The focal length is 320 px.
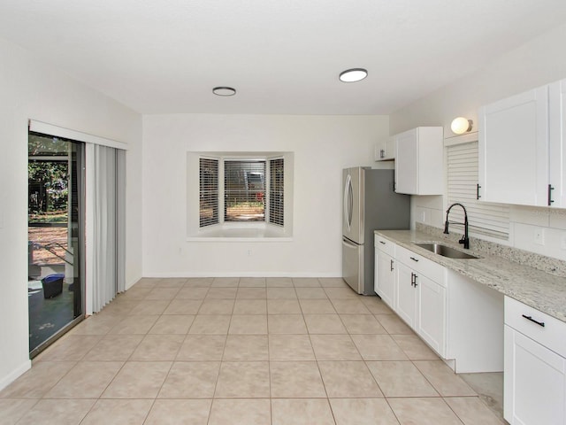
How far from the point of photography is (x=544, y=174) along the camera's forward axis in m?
1.92

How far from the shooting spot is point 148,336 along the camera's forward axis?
10.3 feet

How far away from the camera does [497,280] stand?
2061 millimetres

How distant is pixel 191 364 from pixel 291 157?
343cm

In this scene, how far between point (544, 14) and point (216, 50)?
227 cm

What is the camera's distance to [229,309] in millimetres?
3848

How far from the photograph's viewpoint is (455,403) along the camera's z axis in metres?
2.19

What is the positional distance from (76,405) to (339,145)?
436cm

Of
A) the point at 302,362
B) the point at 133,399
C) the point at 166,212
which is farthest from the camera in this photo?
the point at 166,212

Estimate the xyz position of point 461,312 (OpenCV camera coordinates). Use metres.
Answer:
(1.39, 0.78, 2.51)

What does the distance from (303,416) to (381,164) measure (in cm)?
391

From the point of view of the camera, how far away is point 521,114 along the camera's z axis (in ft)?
6.81

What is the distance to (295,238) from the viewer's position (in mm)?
5125

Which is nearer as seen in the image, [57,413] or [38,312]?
[57,413]

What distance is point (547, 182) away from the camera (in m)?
1.90

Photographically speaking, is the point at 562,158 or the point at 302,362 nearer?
the point at 562,158

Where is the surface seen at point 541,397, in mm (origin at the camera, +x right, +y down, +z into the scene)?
(1312, 935, 1628)

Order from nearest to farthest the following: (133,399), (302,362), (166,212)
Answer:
1. (133,399)
2. (302,362)
3. (166,212)

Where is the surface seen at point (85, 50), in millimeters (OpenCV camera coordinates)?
(-1580, -1298, 2566)

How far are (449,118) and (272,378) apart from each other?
10.2ft

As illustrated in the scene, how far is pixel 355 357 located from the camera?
2.77 m

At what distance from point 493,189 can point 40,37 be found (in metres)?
3.50

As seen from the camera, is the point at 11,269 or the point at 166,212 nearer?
the point at 11,269
